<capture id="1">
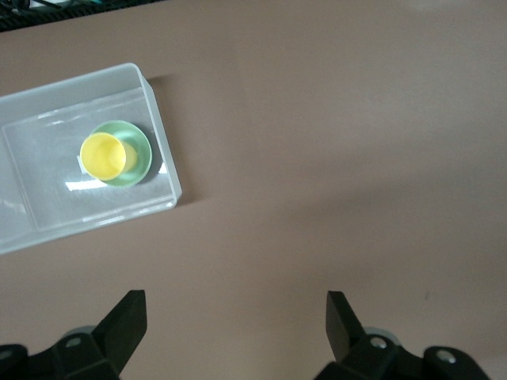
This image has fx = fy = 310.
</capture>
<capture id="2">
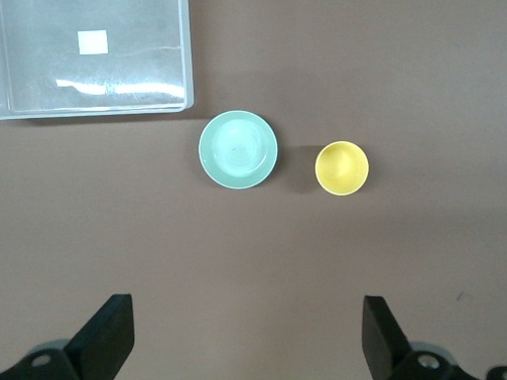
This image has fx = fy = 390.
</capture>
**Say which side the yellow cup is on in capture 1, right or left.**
left

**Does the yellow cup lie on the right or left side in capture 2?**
right

